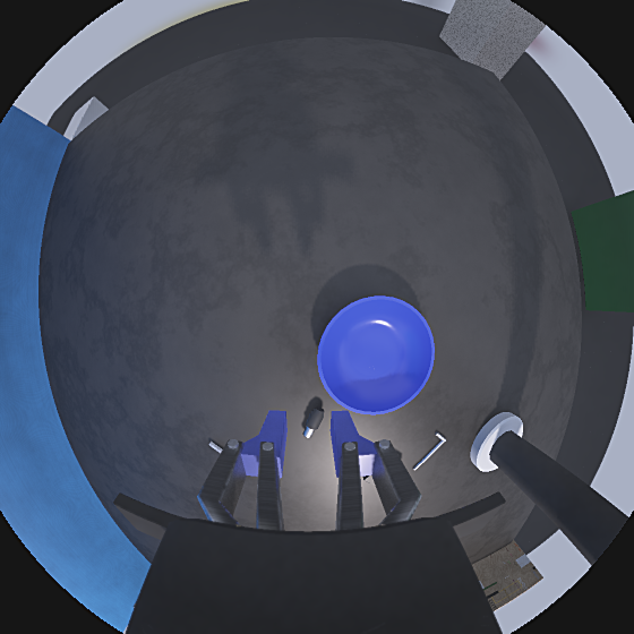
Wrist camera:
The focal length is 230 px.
the depth at the hex key seen at [443, 439]? Answer in a sentence.
Answer:
It's about 222 mm away.
the depth at the bowl seen at [376, 354]? Answer in a sentence.
Answer:
It's about 218 mm away.
the depth at the surface at [440, 212]? Answer in a sentence.
Answer:
It's about 214 mm away.
the depth at the surface at [445, 493]? Answer in a sentence.
Answer:
It's about 231 mm away.
the depth at the plug seen at [314, 421]? Answer in a sentence.
Answer:
It's about 211 mm away.
the depth at the surface at [116, 399]? Answer in a sentence.
Answer:
It's about 228 mm away.
At what distance from the camera does the surface at [482, 302] appear? Answer in a sentence.
Answer:
It's roughly 218 mm from the lens.
How far off is the surface at [401, 191] from whoever took this picture? Tell me briefly.
Answer:
Around 213 mm.
